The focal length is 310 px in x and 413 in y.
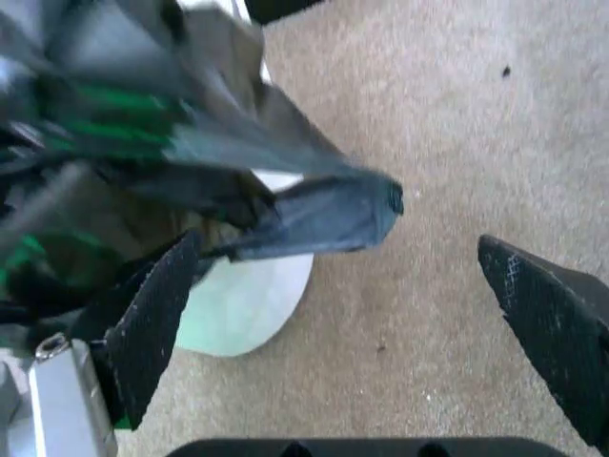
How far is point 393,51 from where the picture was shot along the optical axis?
1.461ft

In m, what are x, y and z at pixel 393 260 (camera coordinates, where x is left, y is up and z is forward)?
(-0.097, -0.027, 0.344)

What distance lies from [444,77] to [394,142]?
0.306 ft

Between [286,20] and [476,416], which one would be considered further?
[286,20]

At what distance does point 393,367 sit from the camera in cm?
30.6

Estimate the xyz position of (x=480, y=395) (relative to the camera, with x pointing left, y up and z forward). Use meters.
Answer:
(-0.158, -0.112, 0.277)

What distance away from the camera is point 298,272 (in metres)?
0.346

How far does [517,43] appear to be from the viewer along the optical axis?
1.257 ft

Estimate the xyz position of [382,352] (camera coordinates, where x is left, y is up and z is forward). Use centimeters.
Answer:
(-7.8, -9.4, 31.4)

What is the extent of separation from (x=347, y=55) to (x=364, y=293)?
28.3 centimetres

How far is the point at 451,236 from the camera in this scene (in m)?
0.335

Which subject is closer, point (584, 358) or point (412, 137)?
point (584, 358)

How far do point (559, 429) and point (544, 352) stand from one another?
24.1cm

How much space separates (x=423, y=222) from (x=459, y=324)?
0.090m

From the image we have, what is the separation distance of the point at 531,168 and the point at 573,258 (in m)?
0.081

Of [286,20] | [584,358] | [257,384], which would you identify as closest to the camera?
[584,358]

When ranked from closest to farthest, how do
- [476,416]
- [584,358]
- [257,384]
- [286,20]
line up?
1. [584,358]
2. [476,416]
3. [257,384]
4. [286,20]

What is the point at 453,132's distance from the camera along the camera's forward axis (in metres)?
0.376

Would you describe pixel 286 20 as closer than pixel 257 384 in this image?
No

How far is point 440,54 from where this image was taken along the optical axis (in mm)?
416

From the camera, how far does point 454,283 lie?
0.317m

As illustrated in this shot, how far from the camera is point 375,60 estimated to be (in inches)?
17.81

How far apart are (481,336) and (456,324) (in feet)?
0.073
